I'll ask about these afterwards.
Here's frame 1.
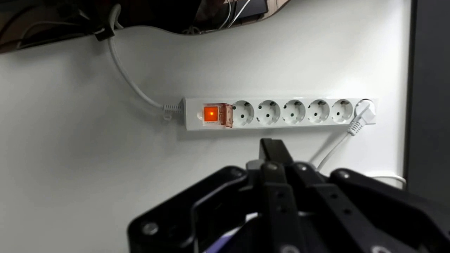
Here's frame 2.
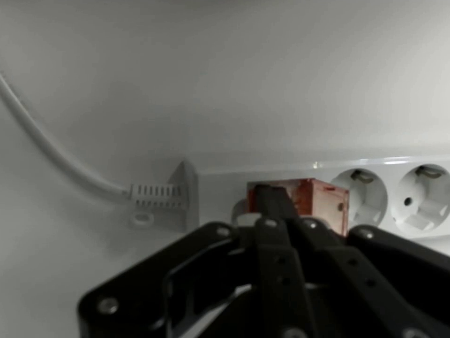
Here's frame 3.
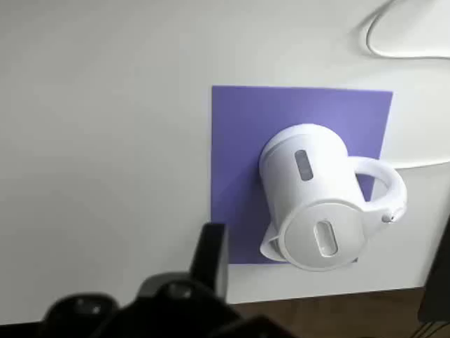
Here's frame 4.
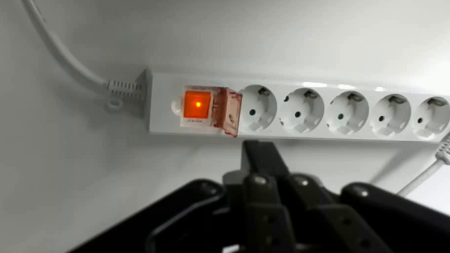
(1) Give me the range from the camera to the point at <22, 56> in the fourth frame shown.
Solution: 27.1 centimeters
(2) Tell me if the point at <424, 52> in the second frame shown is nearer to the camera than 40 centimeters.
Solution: Yes
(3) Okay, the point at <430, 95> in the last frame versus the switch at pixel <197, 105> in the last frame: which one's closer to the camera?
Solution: The switch at pixel <197, 105> in the last frame
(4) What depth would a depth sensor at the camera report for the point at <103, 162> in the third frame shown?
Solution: 77.4 centimeters
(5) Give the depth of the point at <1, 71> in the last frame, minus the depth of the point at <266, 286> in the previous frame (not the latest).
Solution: -65.4 centimeters
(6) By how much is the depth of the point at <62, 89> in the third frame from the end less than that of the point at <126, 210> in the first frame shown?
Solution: 24.1 centimeters
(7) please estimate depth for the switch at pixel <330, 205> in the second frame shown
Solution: 17.0 centimeters
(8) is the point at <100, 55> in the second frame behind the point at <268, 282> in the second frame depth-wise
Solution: Yes
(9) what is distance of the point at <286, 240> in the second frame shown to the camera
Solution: 11.7 centimeters
